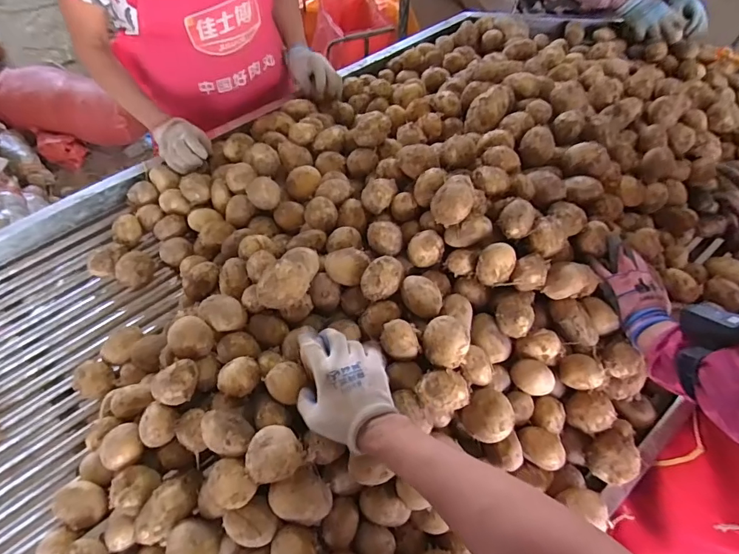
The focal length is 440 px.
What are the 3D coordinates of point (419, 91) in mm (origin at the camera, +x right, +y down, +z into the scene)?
(109, -408, 998)

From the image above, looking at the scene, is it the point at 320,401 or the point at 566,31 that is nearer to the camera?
the point at 320,401

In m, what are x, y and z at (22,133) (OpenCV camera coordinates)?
(-1.519, -0.625, 1.879)

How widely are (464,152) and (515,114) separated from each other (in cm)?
15.1

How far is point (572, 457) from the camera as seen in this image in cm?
64.4

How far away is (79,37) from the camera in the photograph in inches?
32.52

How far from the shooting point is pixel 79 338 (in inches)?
29.50

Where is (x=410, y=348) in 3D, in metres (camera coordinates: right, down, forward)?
(0.055, 0.098, 0.606)

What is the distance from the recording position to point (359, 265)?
0.657 m

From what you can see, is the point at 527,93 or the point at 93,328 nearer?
the point at 93,328

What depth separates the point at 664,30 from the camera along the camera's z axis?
46.05 inches

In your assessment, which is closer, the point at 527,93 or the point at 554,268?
the point at 554,268

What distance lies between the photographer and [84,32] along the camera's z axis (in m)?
0.821

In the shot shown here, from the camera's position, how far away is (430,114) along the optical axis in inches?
35.07

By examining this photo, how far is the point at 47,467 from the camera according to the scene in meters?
0.642

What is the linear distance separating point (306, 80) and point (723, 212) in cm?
88.2

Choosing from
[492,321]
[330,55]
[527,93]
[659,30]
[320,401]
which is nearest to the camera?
[320,401]

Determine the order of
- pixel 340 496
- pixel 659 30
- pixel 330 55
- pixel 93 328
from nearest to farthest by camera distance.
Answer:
pixel 340 496 → pixel 93 328 → pixel 659 30 → pixel 330 55

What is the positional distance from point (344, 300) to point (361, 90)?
23.18 inches

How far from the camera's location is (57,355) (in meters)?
0.728

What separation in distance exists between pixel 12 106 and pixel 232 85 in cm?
154.3

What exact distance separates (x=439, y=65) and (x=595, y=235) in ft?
1.981

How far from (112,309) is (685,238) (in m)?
1.090
